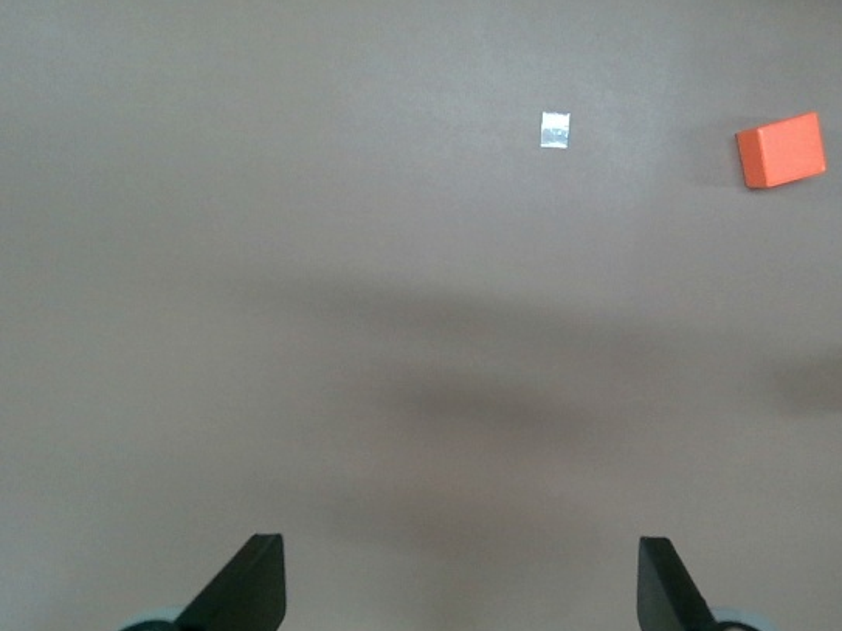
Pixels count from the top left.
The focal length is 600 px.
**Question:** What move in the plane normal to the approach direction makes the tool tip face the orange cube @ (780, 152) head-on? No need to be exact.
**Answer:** 238 mm to the right and 172 mm up.

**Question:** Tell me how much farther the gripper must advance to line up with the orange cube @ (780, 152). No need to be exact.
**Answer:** About 340 mm along the axis.

